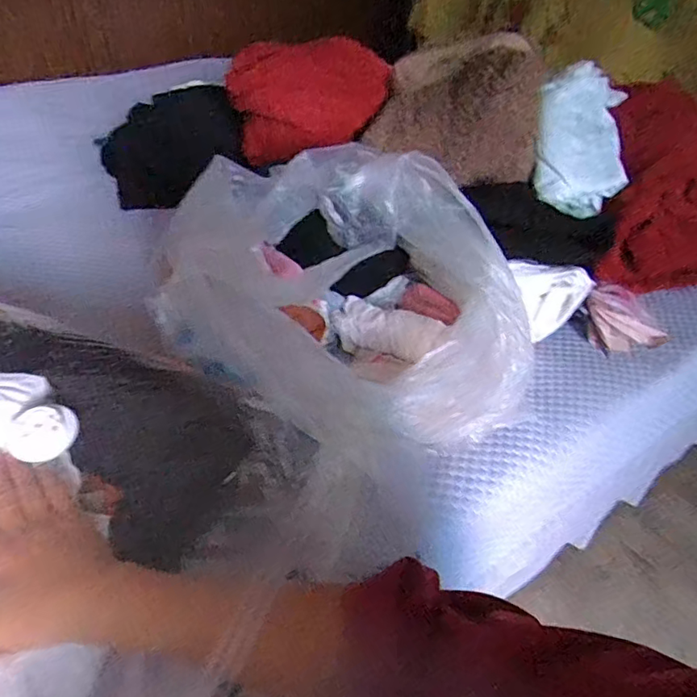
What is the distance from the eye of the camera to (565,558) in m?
1.027

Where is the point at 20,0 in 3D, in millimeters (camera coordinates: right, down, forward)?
(-1117, -1186, 1796)

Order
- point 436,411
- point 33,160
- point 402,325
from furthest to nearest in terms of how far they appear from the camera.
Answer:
point 33,160 > point 402,325 > point 436,411

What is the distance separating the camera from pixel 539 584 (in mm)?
1021

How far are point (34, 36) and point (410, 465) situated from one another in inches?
83.36

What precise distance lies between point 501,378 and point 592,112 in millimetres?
506

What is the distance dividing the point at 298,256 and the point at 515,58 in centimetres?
42.8

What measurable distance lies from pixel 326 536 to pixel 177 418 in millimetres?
203

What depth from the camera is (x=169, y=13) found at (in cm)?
177.6

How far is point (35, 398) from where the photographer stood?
0.463m

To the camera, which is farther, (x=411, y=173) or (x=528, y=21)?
(x=528, y=21)

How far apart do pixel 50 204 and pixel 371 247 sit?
0.745 m

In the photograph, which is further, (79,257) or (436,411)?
(79,257)

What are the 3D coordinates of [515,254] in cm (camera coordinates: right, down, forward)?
(25.0, -14.0, 78.8)

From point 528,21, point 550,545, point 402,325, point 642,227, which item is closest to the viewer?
point 402,325

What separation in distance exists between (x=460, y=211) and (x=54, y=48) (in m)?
1.926

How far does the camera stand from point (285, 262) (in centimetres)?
80.9

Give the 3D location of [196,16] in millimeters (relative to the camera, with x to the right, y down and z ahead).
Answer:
(-504, -1101, 1749)

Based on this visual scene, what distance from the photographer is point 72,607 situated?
1.281ft

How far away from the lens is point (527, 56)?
2.370 ft

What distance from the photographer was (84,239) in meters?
1.003

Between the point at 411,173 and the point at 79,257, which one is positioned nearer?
the point at 411,173

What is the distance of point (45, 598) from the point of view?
38.6 centimetres
